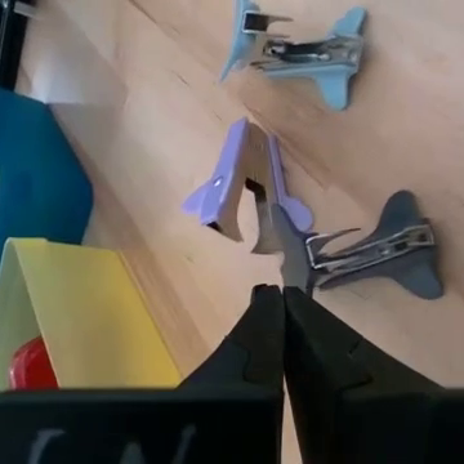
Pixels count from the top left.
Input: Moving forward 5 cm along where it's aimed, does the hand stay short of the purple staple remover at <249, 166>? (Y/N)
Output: Y
